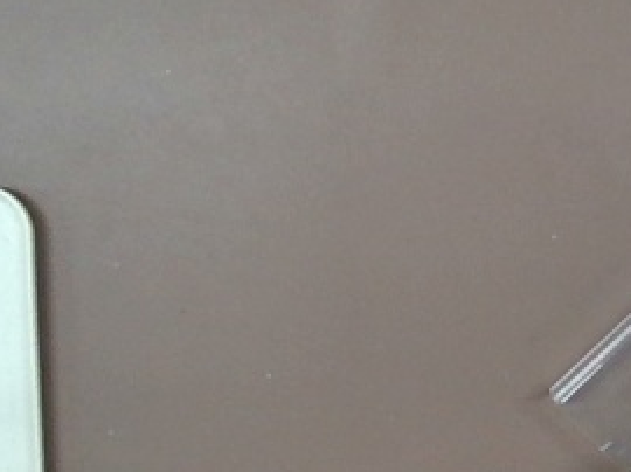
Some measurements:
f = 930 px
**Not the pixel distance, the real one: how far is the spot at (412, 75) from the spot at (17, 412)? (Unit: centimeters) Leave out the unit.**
34.0

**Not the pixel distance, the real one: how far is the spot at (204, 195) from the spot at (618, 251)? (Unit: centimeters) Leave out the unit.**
27.0

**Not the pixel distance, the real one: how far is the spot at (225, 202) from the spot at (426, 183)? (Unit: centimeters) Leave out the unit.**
13.1

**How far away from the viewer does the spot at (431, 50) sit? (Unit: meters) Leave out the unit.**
0.596

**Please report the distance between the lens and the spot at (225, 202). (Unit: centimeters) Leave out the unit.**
62.4

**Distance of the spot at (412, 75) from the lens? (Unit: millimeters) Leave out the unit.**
599

